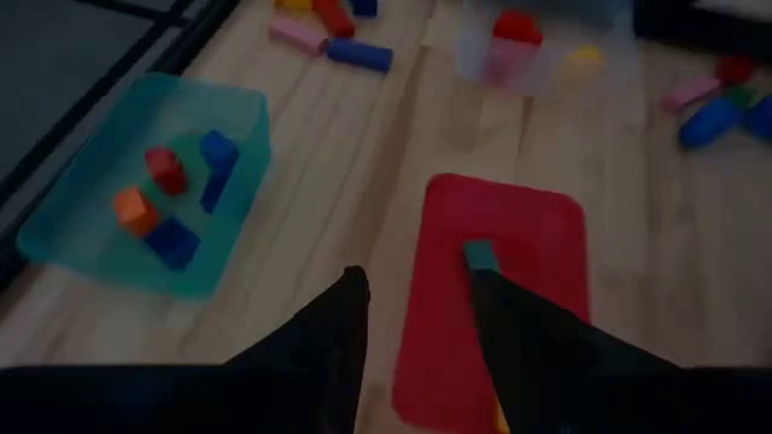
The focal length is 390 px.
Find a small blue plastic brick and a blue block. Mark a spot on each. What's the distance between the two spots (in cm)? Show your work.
Small blue plastic brick: pixel (350, 52), depth ≈ 45.7 cm
Blue block: pixel (173, 241), depth ≈ 32.0 cm
Difference in the image plane ≈ 25.3 cm
Depth difference = 45.7 − 32.0 = 13.7 cm
Straight-line distance = √(difference in the image plane² + depth difference²) = √(25.3² + 13.7²) = 28.8 cm
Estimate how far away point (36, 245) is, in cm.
27.4
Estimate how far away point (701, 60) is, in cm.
50.3
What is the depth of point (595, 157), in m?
0.416
